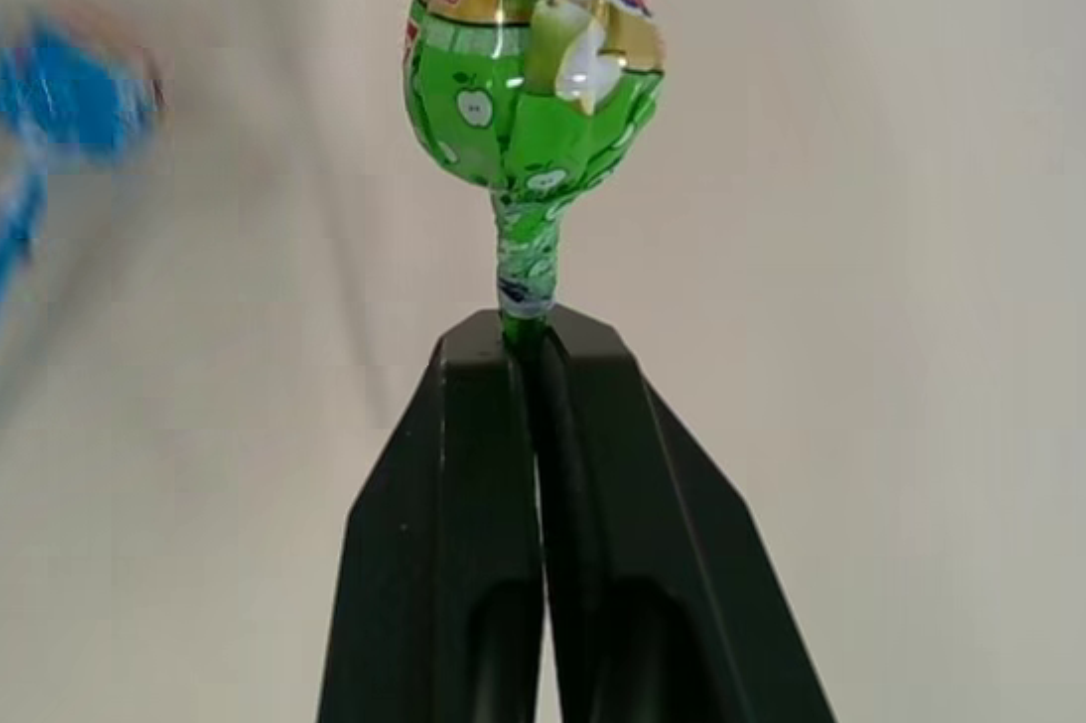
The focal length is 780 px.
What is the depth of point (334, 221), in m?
0.160
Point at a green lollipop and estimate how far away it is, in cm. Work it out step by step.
Location: (535, 52)
Opposite edges: (447, 169), (662, 72)
Size in the image = sqrt((662 - 447)^2 + (169 - 72)^2) = 236 px
Actual size ≈ 2.4 cm
Depth = focal length * actual size / size in the image = 780 * 2.4 / 236 = 7.9 cm
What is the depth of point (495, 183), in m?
0.080
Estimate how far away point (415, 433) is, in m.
0.073
